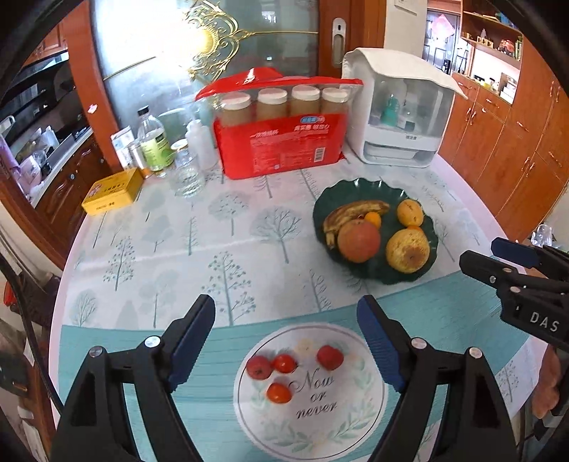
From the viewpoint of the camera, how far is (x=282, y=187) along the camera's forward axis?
17.69 inches

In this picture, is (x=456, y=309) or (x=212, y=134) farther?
(x=212, y=134)

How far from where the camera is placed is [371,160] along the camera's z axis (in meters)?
0.494

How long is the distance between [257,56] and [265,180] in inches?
13.63

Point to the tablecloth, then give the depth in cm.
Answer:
(178, 230), 38.6 cm

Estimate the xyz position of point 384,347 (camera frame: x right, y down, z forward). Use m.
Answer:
(0.042, 0.045, 0.077)

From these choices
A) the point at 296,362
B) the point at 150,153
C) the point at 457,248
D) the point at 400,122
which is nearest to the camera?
the point at 296,362

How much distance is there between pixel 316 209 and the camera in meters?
0.372

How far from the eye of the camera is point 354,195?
410 millimetres

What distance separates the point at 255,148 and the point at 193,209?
17.6 cm

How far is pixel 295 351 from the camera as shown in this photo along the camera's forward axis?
25.9 cm

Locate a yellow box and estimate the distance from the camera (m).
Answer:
[113,192], 0.409 m

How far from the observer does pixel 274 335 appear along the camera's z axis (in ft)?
0.896

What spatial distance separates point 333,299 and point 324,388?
129 mm

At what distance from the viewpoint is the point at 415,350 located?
66 mm

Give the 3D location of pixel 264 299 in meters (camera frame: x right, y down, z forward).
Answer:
(-0.027, 0.083, 0.305)

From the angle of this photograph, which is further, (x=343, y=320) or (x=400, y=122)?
(x=400, y=122)

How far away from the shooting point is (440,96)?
1.081 feet

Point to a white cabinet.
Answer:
(398, 117)

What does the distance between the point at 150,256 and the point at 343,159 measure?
491 millimetres
